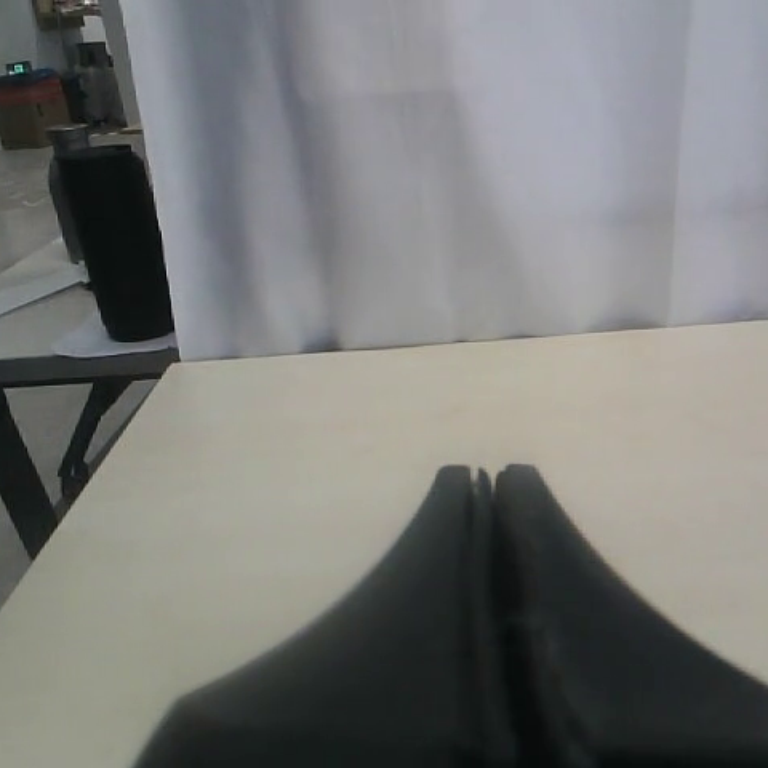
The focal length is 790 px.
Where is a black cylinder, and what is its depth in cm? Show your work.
Position in the image: (108, 188)
Edges: (96, 148), (149, 338)
Size in pixels = √((149 - 96)² + (338 - 148)²) = 197 px
Actual size ≈ 18.3 cm
Distance = focal length × actual size / size in pixels = 790 × 18.3 / 197 = 73.4 cm
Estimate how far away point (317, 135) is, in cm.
63.6
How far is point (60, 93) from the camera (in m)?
4.07
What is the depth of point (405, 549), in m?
0.09
